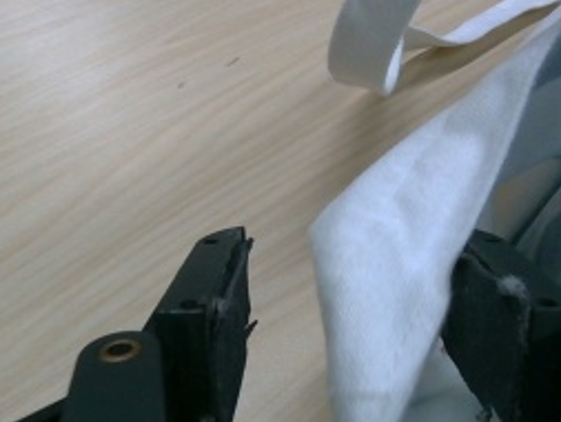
[INFO] camera depth of pixel (176, 323): 7.4 centimeters.
[INFO] camera distance pixel (154, 34) minus pixel (69, 314): 8.9 centimeters.
[INFO] point-to-point distance pixel (69, 314)–pixel (493, 340): 18.1 centimeters.
[INFO] pixel (36, 398) distance from lens: 19.0 centimeters.
[INFO] Euclidean pixel (176, 323)–pixel (333, 127): 19.1 centimeters.
[INFO] Euclidean distance pixel (293, 85) to pixel (154, 34): 9.5 centimeters.
